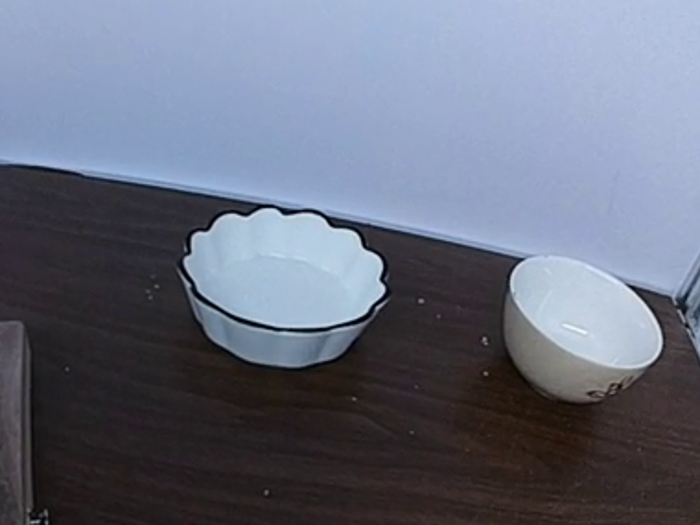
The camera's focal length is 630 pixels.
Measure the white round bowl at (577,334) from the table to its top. ~6.5 cm
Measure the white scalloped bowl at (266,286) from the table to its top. ~4.4 cm
